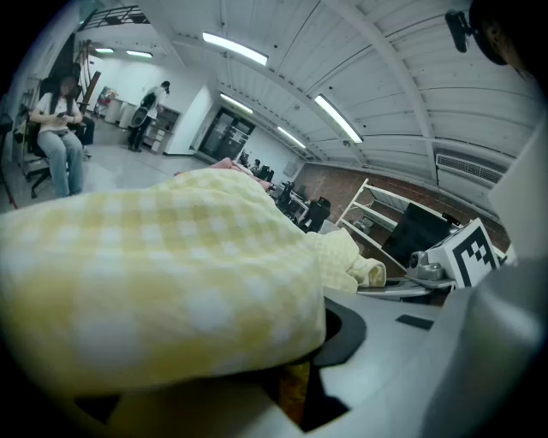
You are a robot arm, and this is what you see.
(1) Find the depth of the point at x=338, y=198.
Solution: 3.56 meters.
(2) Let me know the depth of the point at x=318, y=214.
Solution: 2.41 meters.
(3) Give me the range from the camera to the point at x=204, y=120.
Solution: 4.05 meters.
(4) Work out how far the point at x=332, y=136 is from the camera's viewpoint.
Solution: 3.17 meters.
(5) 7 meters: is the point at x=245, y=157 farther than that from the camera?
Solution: Nope.
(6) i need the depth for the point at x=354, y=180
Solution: 3.29 meters.
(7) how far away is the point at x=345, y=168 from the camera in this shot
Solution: 3.72 meters.
